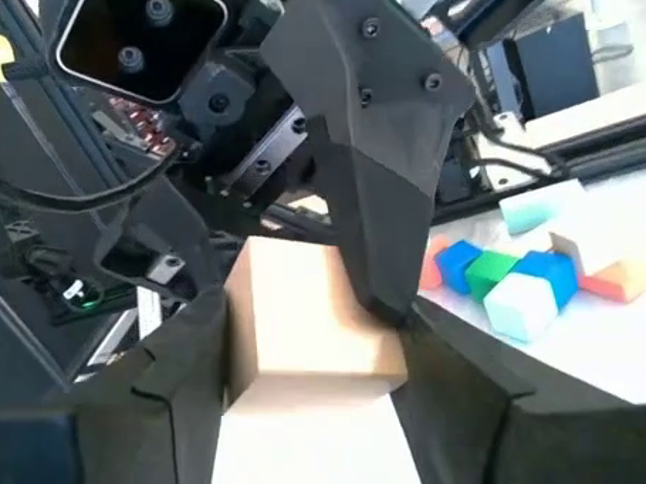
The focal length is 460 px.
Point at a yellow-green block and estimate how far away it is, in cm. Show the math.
Pixel: (489, 270)
Endpoints: (470, 289), (502, 254)
Size in the image = √((502 − 470)² + (289 − 254)²) = 47 px
Physical size ≈ 3.5 cm
Distance = focal length × physical size ÷ size in the image = 460 × 3.5 ÷ 47 = 34.3 cm
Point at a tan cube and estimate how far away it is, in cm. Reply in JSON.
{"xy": [318, 356], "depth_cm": 8.5}
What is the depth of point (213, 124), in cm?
15.9
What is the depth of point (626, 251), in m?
0.322
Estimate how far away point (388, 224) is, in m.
0.097
